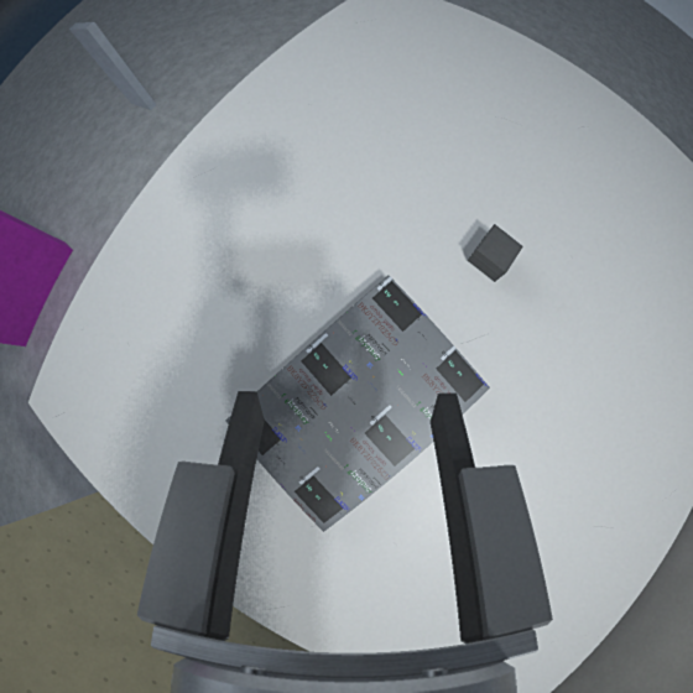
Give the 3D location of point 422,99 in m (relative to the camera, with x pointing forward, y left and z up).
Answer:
(0.309, -0.082, 0.266)

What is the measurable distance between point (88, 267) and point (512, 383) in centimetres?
158.6

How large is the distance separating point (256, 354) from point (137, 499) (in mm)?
196

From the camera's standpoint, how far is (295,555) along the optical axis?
27.2 cm

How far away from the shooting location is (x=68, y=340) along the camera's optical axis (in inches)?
12.04

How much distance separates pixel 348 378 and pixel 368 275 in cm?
9.1

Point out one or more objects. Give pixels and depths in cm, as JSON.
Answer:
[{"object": "book", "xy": [359, 404], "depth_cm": 25.9}, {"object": "block", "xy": [495, 253], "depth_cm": 25.7}]

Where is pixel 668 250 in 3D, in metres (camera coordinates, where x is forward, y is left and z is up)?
(0.277, -0.375, 0.111)

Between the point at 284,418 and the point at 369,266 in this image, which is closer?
the point at 284,418

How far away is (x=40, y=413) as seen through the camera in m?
0.301

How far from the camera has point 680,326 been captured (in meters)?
0.269

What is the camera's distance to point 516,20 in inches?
48.26

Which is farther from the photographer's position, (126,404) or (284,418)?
(126,404)

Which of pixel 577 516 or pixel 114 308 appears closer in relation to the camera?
pixel 577 516

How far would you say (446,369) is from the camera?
258 mm

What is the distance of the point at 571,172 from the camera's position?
29.2cm

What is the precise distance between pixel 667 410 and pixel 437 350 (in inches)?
11.11

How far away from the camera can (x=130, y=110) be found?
1.280 m
